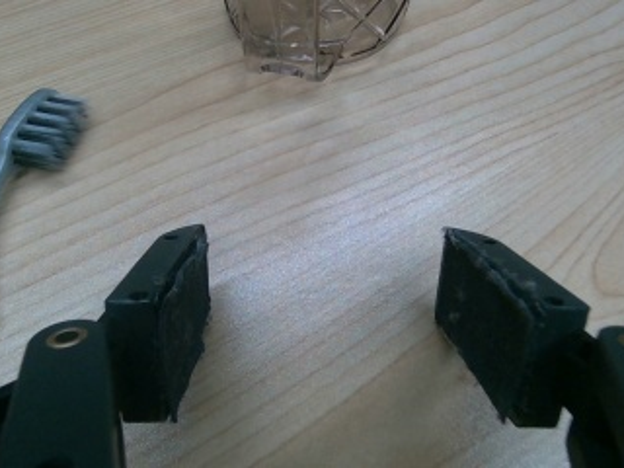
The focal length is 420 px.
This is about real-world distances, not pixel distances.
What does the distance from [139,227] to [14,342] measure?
4.1 cm

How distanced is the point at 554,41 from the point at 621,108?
0.037 metres

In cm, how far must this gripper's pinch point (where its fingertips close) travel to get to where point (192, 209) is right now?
4.0

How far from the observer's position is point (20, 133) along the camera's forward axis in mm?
117

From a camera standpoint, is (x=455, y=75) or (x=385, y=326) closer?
(x=385, y=326)

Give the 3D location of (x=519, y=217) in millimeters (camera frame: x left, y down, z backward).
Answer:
(-59, -5, -125)

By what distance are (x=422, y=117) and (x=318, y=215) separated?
0.053 m

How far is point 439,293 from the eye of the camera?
0.351 ft

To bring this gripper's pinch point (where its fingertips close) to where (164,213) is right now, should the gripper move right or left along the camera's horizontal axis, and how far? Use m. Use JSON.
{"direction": "left", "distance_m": 0.044}

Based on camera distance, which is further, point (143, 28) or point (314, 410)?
point (143, 28)

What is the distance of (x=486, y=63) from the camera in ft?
0.524

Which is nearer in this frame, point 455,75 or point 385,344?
point 385,344

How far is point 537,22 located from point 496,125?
65 millimetres

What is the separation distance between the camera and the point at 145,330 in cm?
6.4

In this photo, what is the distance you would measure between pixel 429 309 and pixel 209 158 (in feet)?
0.254

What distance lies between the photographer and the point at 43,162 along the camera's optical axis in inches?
4.67

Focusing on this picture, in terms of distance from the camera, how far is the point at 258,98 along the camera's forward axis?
14.3cm

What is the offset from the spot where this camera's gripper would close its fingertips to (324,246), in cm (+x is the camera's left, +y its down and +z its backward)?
(-0.1, -0.3, -0.3)

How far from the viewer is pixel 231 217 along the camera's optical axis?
0.390 feet

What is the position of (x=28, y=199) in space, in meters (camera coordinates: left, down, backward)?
(0.083, -0.010, -0.117)

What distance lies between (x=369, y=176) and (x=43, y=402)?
102 mm

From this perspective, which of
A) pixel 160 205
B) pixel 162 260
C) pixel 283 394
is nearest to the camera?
pixel 162 260

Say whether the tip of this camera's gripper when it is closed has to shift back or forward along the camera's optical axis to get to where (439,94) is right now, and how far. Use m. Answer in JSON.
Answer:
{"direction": "forward", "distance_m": 0.037}

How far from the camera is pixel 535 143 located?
0.141 metres

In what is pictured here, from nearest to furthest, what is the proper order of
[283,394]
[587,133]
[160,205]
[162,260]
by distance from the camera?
[162,260] → [283,394] → [160,205] → [587,133]

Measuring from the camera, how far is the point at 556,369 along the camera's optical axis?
0.068 metres

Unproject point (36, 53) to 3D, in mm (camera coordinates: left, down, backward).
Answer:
(103, -67, -149)
